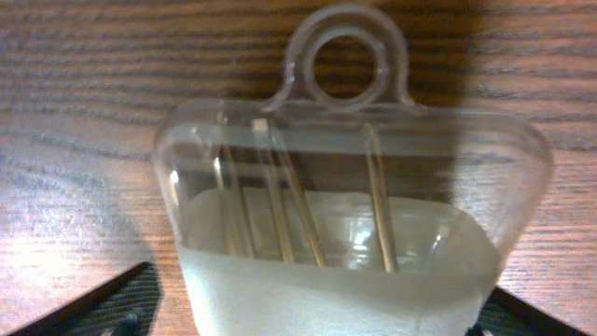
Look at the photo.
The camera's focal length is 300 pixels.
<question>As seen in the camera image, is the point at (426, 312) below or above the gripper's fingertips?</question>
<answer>below</answer>
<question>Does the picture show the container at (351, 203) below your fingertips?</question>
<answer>no</answer>
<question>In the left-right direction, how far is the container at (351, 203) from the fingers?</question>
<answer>right: 1.5 centimetres</answer>
